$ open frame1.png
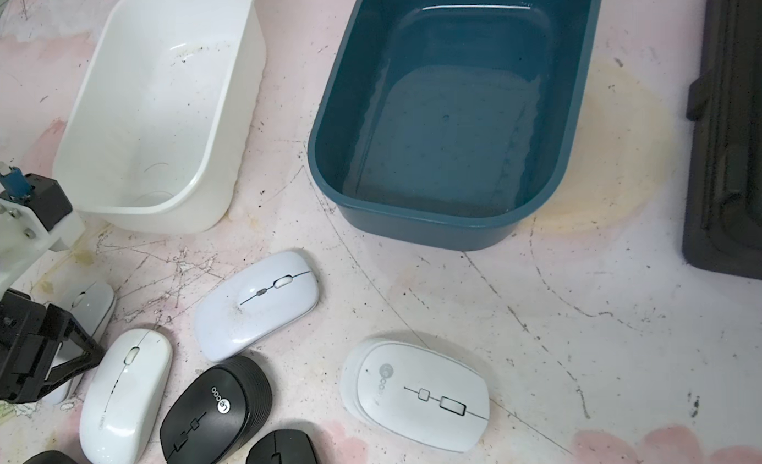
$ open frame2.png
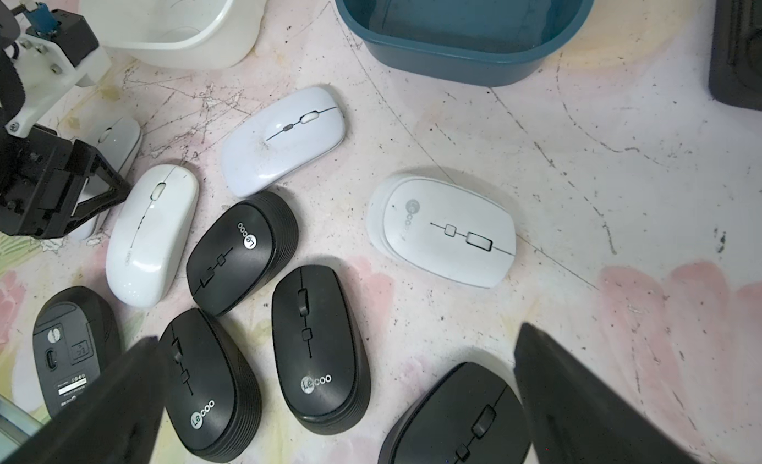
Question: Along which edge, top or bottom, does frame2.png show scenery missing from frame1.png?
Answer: bottom

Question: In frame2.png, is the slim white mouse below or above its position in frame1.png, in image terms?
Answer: above

